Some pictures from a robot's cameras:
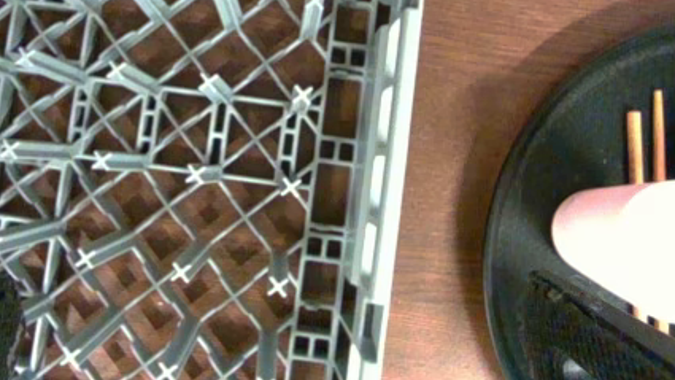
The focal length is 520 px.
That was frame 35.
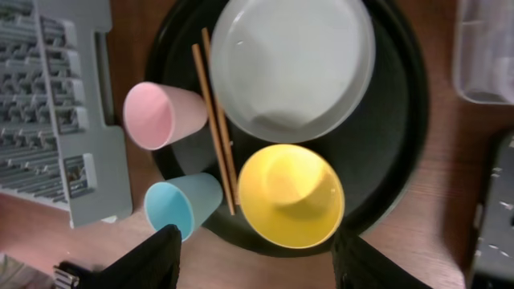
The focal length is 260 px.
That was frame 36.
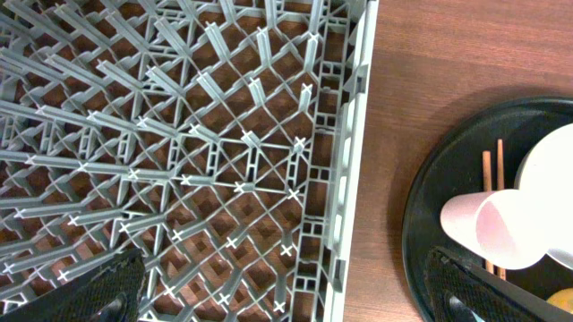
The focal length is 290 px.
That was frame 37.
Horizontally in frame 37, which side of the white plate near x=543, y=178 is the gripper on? left
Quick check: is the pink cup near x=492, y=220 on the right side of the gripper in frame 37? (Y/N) Y.
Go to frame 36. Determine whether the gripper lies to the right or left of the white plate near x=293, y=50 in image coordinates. left
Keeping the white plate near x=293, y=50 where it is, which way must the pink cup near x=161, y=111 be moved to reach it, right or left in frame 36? right
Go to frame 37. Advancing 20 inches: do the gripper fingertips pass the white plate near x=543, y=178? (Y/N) Y.
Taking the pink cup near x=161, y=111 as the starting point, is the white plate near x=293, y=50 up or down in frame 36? up
